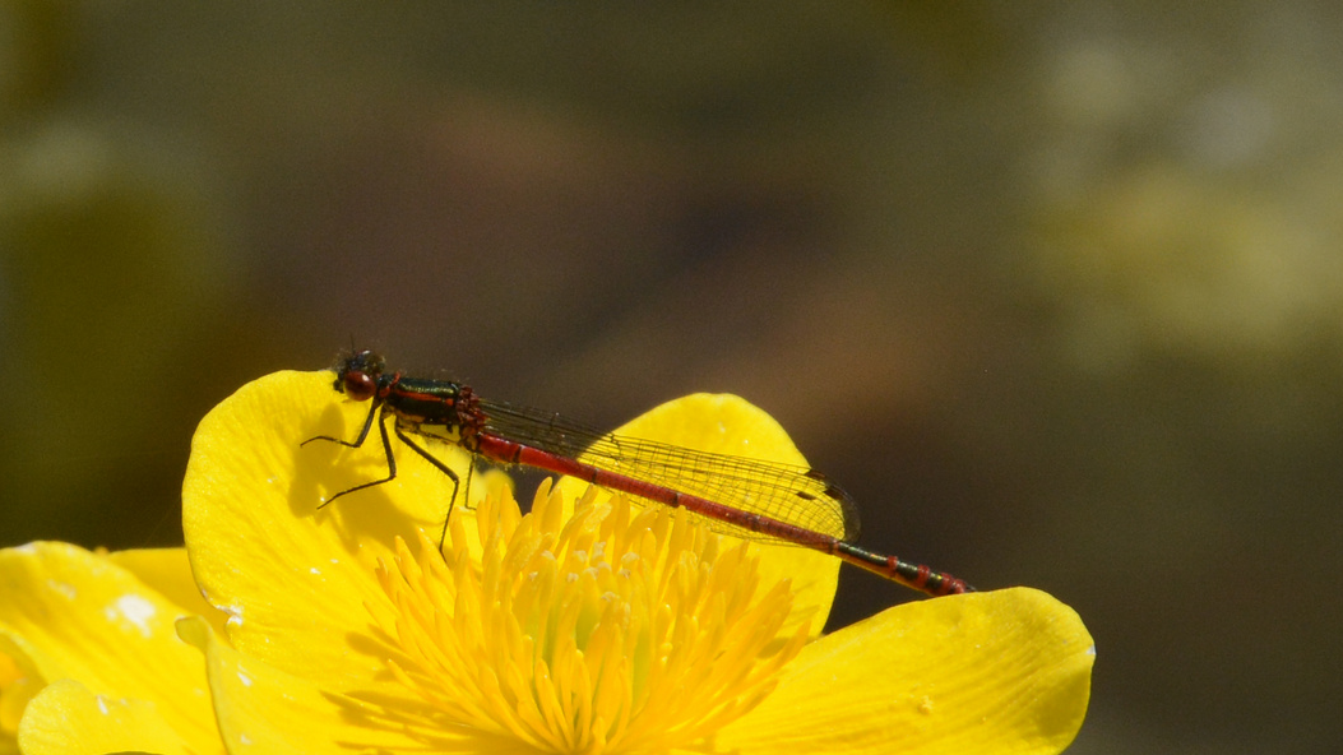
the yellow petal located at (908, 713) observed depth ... 110 millimeters.
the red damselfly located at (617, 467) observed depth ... 128 millimeters.
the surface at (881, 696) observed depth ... 111 millimeters.
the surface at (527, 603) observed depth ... 111 millimeters.
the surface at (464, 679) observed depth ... 112 millimeters.
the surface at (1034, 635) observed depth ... 107 millimeters.
